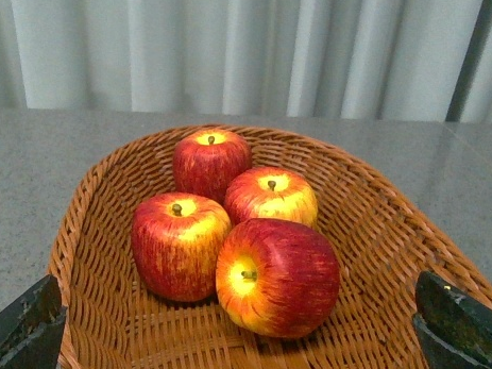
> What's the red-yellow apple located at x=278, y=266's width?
Roughly 7 centimetres.
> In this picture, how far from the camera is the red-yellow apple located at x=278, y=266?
Roughly 22 centimetres.
